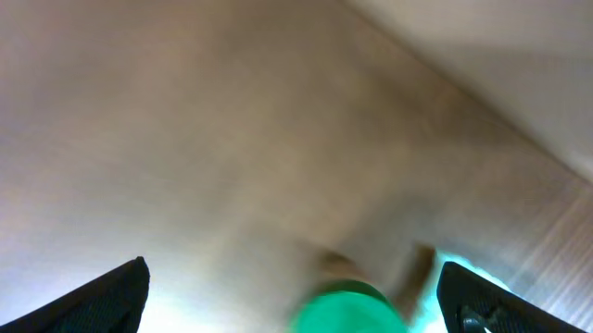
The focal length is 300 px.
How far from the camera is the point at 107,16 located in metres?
0.31

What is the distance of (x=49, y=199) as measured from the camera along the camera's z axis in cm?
28.6

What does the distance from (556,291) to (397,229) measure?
0.13 m

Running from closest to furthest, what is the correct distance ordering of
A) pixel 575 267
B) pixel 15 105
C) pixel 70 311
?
pixel 70 311 → pixel 575 267 → pixel 15 105

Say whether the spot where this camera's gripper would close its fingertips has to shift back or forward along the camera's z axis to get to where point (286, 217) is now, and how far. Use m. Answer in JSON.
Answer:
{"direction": "forward", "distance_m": 0.168}

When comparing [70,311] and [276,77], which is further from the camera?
[276,77]

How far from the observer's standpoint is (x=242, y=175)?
272mm

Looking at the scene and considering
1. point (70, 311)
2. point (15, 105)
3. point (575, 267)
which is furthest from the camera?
point (15, 105)

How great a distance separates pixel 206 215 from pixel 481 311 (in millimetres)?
233

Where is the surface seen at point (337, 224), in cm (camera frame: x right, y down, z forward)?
(3.8, 5.1, 25.8)

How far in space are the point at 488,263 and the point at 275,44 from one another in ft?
0.88

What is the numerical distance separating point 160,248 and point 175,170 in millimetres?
71

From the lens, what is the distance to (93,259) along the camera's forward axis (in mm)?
274

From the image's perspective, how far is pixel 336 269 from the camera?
0.25m

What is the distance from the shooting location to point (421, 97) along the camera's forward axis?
0.27 metres

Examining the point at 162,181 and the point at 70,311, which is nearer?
the point at 70,311

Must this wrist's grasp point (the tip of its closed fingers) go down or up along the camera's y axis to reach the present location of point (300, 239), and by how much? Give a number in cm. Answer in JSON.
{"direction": "down", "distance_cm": 2.9}

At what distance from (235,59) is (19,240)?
26.8 centimetres

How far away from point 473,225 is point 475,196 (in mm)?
24

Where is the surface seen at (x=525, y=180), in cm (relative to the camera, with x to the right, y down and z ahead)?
(19.4, 1.3, 24.9)

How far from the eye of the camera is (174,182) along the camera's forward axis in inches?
10.91

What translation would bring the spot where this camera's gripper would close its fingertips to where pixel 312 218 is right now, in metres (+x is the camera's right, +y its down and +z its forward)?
(0.017, 0.011, 0.166)

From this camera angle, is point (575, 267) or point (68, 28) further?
point (68, 28)

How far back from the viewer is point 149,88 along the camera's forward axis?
0.962 ft

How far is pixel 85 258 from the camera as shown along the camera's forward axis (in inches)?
10.82

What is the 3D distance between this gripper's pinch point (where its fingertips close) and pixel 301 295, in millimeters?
175

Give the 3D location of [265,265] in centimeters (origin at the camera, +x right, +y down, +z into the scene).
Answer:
(-2.4, 8.7, 25.9)
